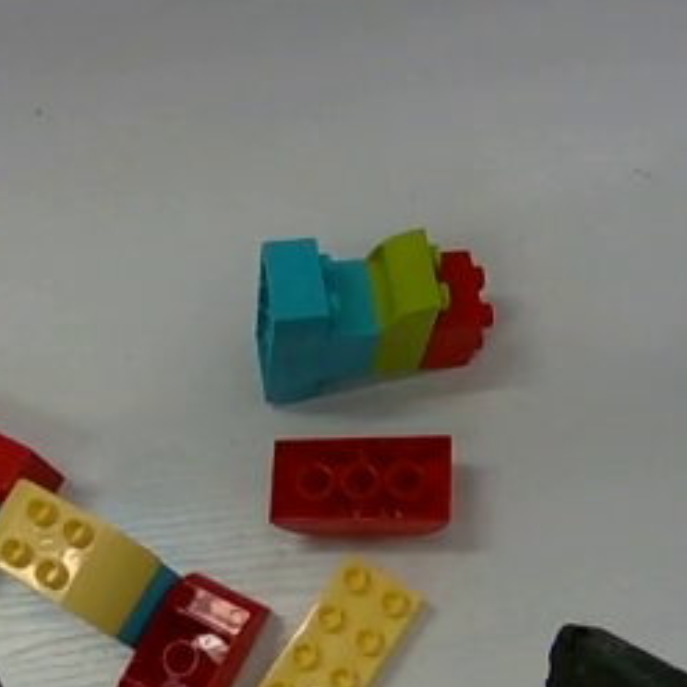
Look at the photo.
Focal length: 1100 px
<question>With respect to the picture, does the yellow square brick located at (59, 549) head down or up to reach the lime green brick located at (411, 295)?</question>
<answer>up</answer>
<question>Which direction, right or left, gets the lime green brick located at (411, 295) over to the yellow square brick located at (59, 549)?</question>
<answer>left</answer>
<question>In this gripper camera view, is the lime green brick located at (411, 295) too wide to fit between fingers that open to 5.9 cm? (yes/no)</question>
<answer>No</answer>
